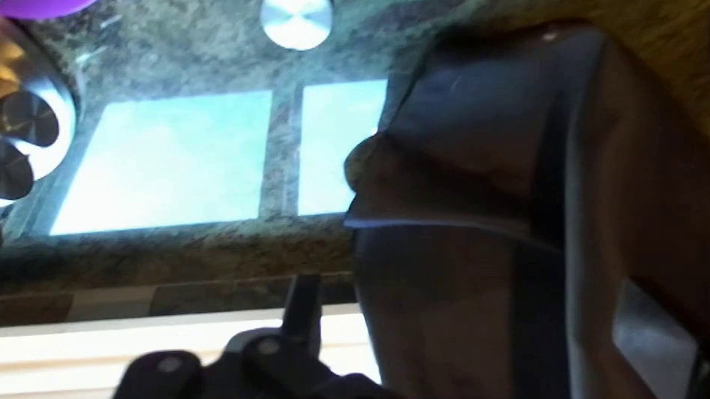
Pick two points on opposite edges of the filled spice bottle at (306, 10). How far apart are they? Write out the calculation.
Real size ~ 4.4 cm
Edge pixels: (260, 6), (333, 13)
Size in the image = sqrt((333 - 260)**2 + (13 - 6)**2) = 73 px
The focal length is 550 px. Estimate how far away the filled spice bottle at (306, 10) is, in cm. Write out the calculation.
Depth = focal length * real size / size in the image = 550 * 4.4 / 73 = 33.2 cm
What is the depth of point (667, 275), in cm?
38.6
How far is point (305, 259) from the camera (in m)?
0.655
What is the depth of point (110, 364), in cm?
68.6
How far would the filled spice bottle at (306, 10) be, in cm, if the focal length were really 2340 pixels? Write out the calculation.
Depth = focal length * real size / size in the image = 2340 * 4.4 / 73 = 141.0 cm
